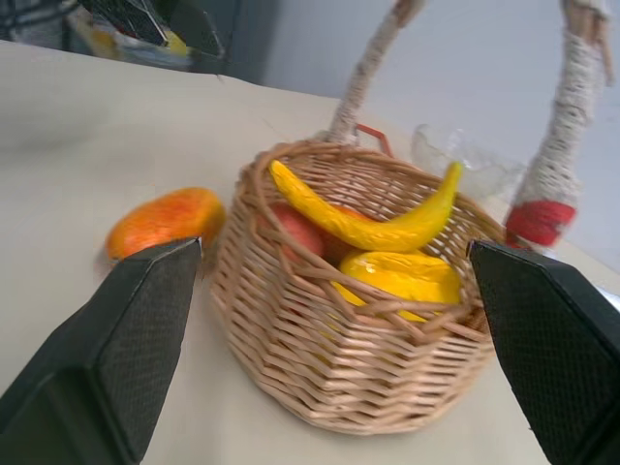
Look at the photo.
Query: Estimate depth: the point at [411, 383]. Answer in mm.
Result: 195 millimetres
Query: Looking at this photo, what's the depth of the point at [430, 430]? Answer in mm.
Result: 238 millimetres
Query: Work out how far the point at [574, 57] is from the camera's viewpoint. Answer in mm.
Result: 162 millimetres
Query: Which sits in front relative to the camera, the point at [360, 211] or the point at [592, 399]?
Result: the point at [592, 399]
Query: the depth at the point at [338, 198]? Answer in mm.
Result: 345 millimetres
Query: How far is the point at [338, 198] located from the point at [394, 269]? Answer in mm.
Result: 90 millimetres
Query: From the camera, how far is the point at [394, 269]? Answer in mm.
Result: 288 millimetres
